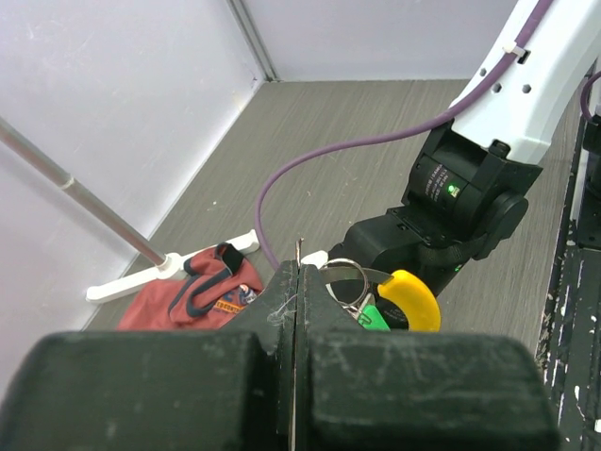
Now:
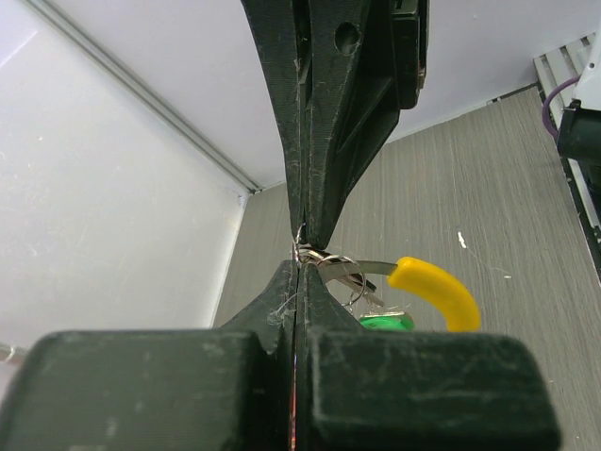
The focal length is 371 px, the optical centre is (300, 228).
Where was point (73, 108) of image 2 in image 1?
out of view
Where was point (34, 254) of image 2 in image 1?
[30, 36]
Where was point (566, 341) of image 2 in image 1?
[500, 302]
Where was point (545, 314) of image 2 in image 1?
[494, 277]
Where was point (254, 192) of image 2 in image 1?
[270, 80]
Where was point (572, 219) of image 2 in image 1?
[556, 208]
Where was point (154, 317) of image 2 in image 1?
[133, 157]
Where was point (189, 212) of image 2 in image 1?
[200, 71]
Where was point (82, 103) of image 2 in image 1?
out of view
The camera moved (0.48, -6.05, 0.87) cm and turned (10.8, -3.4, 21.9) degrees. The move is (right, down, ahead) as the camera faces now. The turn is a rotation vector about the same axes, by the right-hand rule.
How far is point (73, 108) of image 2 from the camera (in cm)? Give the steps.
Same point in image 1: out of view, so can't triangulate
Depth ≈ 71.4 cm
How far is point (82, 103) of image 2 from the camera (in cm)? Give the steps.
Same point in image 1: out of view, so can't triangulate
Depth ≈ 73.1 cm
